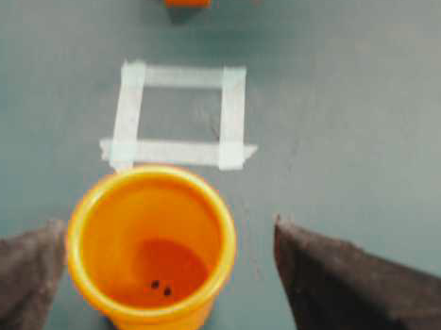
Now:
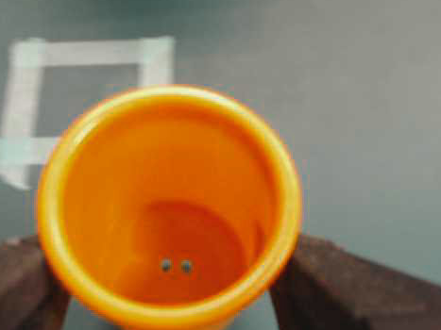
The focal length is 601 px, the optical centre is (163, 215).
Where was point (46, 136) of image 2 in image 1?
[148, 139]
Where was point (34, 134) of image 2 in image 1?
[138, 137]
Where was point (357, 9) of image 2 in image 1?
[395, 58]
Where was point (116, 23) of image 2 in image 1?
[203, 55]
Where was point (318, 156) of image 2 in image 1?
[358, 171]
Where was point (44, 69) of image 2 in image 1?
[145, 87]
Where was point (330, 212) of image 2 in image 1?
[364, 214]
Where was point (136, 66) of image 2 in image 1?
[218, 91]
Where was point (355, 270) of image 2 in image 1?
on the gripper
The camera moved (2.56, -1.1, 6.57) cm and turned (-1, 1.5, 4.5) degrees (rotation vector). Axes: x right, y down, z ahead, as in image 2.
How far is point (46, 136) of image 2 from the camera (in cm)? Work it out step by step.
Match in image 1: (148, 139)
Lens distortion: small
Without the rotation = (148, 139) rotated by (1, -1.5, -4.5) degrees = (126, 130)
Parallax in x = 126 − 46 = 80 px
Pixels from centre = 126 − 163 = -37 px
Depth = (focal length × move right − pixels from centre × move ahead) / parallax = (601 × 2.56 − (-37) × 6.57) / 80 = (1538.56 − (-243.09)) / 80 = 1781.65 / 80 = 22.3 cm
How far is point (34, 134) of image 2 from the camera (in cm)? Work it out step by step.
Match in image 1: (138, 137)
Lens distortion: small
Without the rotation = (138, 137) rotated by (1, -1.5, -4.5) degrees = (116, 129)
Parallax in x = 116 − 34 = 82 px
Pixels from centre = 116 − 163 = -47 px
Depth = (focal length × move right − pixels from centre × move ahead) / parallax = (601 × 2.56 − (-47) × 6.57) / 82 = (1538.56 − (-308.79)) / 82 = 1847.35 / 82 = 22.5 cm
